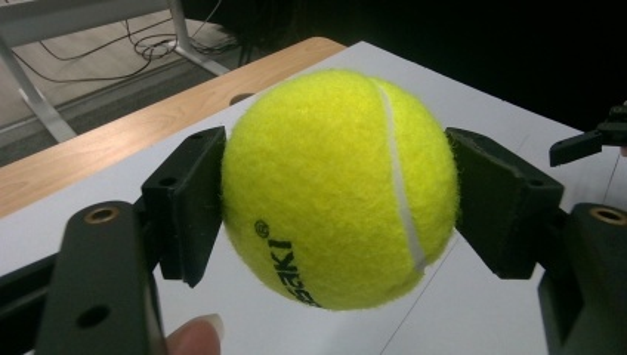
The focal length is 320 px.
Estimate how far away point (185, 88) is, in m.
1.658
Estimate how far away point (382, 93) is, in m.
0.082
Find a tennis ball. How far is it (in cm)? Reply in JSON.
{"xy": [340, 197], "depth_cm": 7.4}
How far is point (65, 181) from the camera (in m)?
0.331
